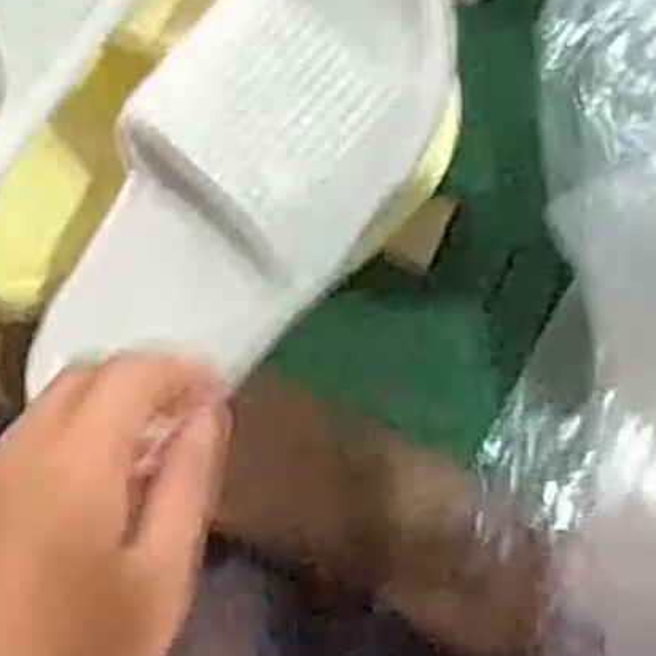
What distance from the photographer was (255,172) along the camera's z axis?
0.486m

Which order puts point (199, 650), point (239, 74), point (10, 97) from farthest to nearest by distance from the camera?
1. point (199, 650)
2. point (10, 97)
3. point (239, 74)

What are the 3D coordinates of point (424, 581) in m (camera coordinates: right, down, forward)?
(0.049, 0.130, 0.604)

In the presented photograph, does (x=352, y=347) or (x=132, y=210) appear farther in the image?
(x=352, y=347)

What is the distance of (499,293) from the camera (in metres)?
0.595

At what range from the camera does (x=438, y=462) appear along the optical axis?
60.5 centimetres

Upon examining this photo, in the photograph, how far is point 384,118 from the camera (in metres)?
0.509

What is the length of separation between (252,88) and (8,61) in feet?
0.414

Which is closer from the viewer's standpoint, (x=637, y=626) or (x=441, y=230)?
(x=637, y=626)

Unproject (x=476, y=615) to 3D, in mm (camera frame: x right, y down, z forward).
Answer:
(74, 143, 593)

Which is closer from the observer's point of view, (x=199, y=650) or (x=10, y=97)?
(x=10, y=97)

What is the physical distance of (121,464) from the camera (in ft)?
1.003

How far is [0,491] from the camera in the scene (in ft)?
1.001

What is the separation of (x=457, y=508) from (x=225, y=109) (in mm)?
246

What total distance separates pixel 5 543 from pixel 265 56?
0.263m

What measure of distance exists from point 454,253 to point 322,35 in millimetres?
158

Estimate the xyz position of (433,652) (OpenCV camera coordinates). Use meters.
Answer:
(0.053, 0.164, 0.600)

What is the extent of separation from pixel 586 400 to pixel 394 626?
0.506 ft

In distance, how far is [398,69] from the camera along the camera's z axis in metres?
0.506

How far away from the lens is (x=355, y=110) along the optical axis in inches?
19.79

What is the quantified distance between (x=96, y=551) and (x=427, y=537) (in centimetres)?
33.7

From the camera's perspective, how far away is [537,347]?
586mm

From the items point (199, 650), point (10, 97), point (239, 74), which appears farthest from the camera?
point (199, 650)
